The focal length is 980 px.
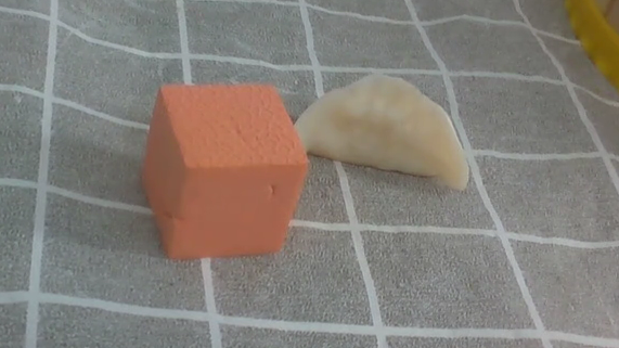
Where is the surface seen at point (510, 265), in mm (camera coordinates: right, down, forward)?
(61, 28, 307)

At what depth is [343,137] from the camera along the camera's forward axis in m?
0.317

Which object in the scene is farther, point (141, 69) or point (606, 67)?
point (606, 67)

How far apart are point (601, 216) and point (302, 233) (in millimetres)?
108

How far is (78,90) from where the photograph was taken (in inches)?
12.19

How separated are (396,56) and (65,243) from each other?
0.165 m

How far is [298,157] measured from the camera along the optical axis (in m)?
0.253

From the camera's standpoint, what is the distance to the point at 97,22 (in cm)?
34.0

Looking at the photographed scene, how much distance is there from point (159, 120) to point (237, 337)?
0.062 meters

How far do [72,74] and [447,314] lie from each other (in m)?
0.141

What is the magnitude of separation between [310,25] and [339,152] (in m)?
0.077

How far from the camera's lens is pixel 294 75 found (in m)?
0.350

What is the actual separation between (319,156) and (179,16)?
81mm

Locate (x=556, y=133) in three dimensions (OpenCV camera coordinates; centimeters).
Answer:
(8.8, -1.4, 36.8)

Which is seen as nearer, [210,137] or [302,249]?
[210,137]

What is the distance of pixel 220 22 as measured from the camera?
36.3 centimetres

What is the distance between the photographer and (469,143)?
0.349 meters

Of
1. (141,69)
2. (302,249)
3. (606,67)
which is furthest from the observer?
(606,67)

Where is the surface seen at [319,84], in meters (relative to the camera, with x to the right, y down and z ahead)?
(0.003, -0.032, 0.351)

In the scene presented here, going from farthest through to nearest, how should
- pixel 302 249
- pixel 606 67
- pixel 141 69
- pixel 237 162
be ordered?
pixel 606 67 → pixel 141 69 → pixel 302 249 → pixel 237 162

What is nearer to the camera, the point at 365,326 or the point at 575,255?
the point at 365,326

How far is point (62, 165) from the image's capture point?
283mm

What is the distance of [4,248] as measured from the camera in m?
0.253
